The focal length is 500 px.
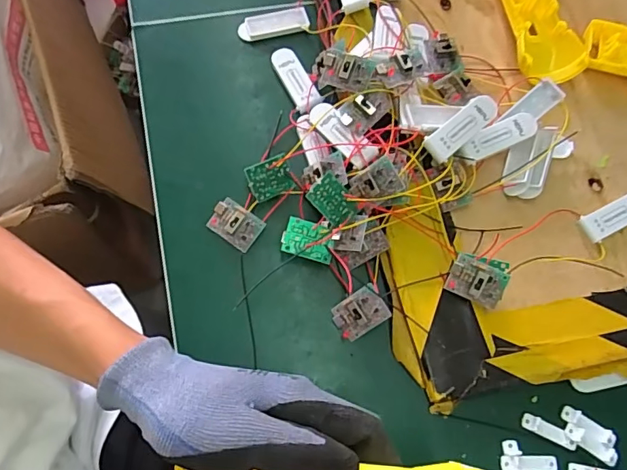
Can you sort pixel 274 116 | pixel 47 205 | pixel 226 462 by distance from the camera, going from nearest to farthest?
pixel 226 462, pixel 274 116, pixel 47 205

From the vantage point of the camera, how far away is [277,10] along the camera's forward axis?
42.5 cm

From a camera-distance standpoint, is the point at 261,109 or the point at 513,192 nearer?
the point at 513,192

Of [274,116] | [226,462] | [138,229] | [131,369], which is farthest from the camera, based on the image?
[138,229]

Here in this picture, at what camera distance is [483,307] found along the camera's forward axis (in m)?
0.335

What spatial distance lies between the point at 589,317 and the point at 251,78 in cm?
30.9

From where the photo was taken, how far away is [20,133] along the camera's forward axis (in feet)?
2.250

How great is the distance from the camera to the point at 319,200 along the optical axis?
0.341 meters

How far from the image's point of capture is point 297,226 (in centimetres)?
35.3

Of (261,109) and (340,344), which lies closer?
(340,344)

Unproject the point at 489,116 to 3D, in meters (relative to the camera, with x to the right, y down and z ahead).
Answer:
(0.122, -0.082, 0.353)

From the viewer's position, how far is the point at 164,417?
24.8cm

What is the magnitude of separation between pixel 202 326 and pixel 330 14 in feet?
0.878

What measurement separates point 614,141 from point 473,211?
0.129 meters

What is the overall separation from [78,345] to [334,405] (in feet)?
0.486

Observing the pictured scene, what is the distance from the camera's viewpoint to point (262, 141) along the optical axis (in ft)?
1.278

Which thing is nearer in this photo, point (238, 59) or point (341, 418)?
point (341, 418)

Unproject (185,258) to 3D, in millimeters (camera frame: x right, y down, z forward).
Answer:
(-91, 16, 358)

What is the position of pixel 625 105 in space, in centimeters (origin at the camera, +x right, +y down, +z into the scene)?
(24.6, -10.2, 40.2)

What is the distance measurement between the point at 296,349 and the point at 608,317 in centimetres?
21.2

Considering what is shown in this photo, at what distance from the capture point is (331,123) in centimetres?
36.5

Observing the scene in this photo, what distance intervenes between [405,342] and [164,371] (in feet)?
0.511

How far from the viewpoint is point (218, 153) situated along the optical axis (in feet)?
1.270
